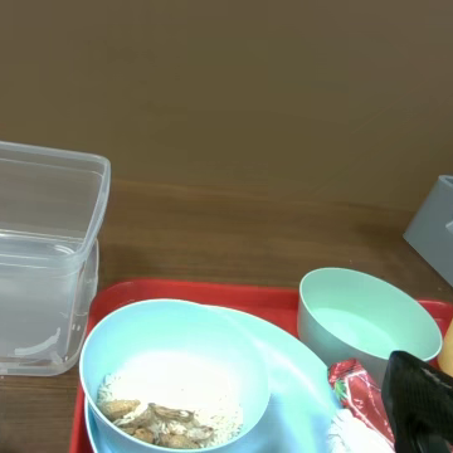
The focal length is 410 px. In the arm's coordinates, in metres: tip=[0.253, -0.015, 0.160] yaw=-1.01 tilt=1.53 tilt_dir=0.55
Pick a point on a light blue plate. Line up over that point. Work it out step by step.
Light blue plate: pixel (290, 432)
Where the gripper would land: below the picture
Error right in the picture ~ 0.104 m
Error up in the picture ~ 0.112 m
Picture right, in the arm's axes = (cos(yaw), sin(yaw)) = (cos(-1.01), sin(-1.01)) = (0.532, -0.847)
Picture up, in the arm's axes = (-sin(yaw), cos(yaw)) = (0.847, 0.532)
Move = error right * picture right + error up * picture up = 0.104 * (0.532, -0.847) + 0.112 * (0.847, 0.532) = (0.150, -0.029) m
Goal = tip + move = (0.253, -0.015) + (0.150, -0.029) = (0.403, -0.044) m
Length of the move = sqrt(0.150**2 + (-0.029)**2) = 0.153 m
Lined up before moving (within 0.02 m)? 0.153 >= 0.02, so no
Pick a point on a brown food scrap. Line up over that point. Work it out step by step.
Brown food scrap: pixel (118, 408)
Where the gripper would land: below the picture
Error right in the picture ~ -0.015 m
Error up in the picture ~ 0.102 m
Picture right, in the arm's axes = (cos(yaw), sin(yaw)) = (cos(-1.01), sin(-1.01)) = (0.532, -0.847)
Picture up, in the arm's axes = (-sin(yaw), cos(yaw)) = (0.847, 0.532)
Move = error right * picture right + error up * picture up = -0.015 * (0.532, -0.847) + 0.102 * (0.847, 0.532) = (0.078, 0.067) m
Goal = tip + move = (0.253, -0.015) + (0.078, 0.067) = (0.331, 0.052) m
Length of the move = sqrt(0.078**2 + 0.067**2) = 0.103 m
Lined up before moving (within 0.02 m)? 0.103 >= 0.02, so no
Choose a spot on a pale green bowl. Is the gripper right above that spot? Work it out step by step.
Pale green bowl: pixel (365, 321)
Where the gripper would land: below the picture
Error right in the picture ~ 0.210 m
Error up in the picture ~ 0.242 m
Picture right, in the arm's axes = (cos(yaw), sin(yaw)) = (cos(-1.01), sin(-1.01)) = (0.532, -0.847)
Picture up, in the arm's axes = (-sin(yaw), cos(yaw)) = (0.847, 0.532)
Move = error right * picture right + error up * picture up = 0.210 * (0.532, -0.847) + 0.242 * (0.847, 0.532) = (0.317, -0.049) m
Goal = tip + move = (0.253, -0.015) + (0.317, -0.049) = (0.570, -0.064) m
Length of the move = sqrt(0.317**2 + (-0.049)**2) = 0.321 m
Lined up (within 0.02 m)? 0.321 >= 0.02, so no
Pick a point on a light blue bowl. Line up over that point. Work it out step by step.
Light blue bowl: pixel (164, 325)
Where the gripper would land: below the picture
Error right in the picture ~ 0.009 m
Error up in the picture ~ 0.172 m
Picture right, in the arm's axes = (cos(yaw), sin(yaw)) = (cos(-1.01), sin(-1.01)) = (0.532, -0.847)
Picture up, in the arm's axes = (-sin(yaw), cos(yaw)) = (0.847, 0.532)
Move = error right * picture right + error up * picture up = 0.009 * (0.532, -0.847) + 0.172 * (0.847, 0.532) = (0.150, 0.084) m
Goal = tip + move = (0.253, -0.015) + (0.150, 0.084) = (0.403, 0.069) m
Length of the move = sqrt(0.150**2 + 0.084**2) = 0.172 m
Lined up before moving (within 0.02 m)? 0.172 >= 0.02, so no
